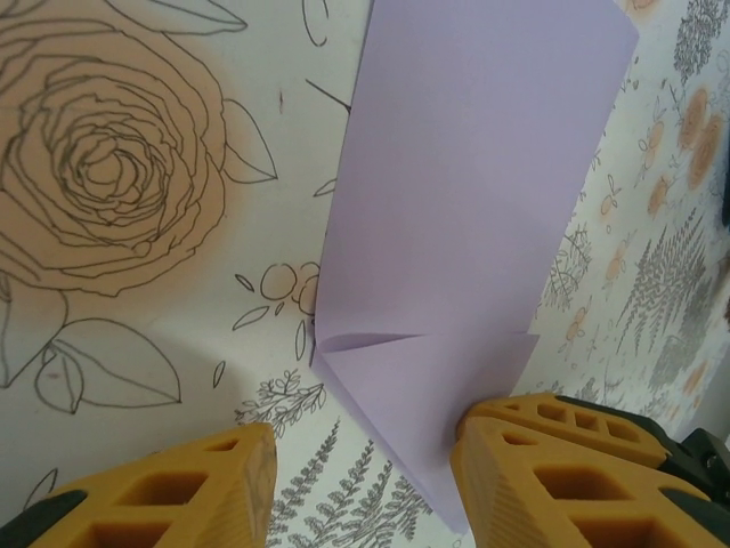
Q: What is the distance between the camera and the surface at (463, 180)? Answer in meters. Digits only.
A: 0.118
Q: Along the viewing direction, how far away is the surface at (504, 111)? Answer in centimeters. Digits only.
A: 12.0
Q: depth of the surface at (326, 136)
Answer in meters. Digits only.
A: 0.087
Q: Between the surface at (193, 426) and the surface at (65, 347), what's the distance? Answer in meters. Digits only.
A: 0.031
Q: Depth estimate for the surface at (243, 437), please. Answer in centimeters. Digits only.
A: 8.2
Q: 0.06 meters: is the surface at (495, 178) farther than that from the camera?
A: Yes
